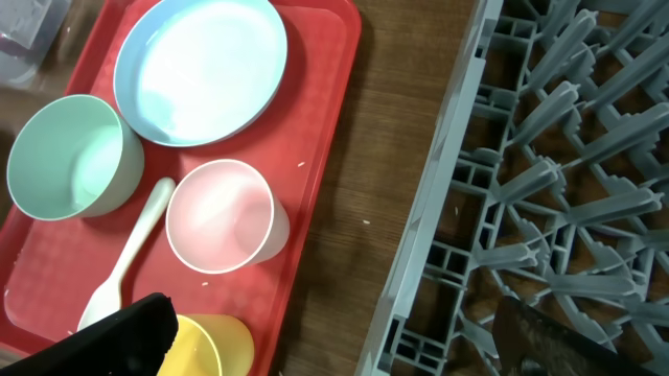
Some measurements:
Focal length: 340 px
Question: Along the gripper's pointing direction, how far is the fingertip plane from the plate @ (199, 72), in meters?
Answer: 0.300 meters.

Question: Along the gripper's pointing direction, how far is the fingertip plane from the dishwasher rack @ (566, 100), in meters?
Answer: 0.138 meters.

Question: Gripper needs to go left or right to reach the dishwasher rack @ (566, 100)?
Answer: Right.

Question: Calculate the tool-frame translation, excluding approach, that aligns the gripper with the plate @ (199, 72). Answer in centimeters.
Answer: Left 14.1 centimeters; up 3.4 centimeters.

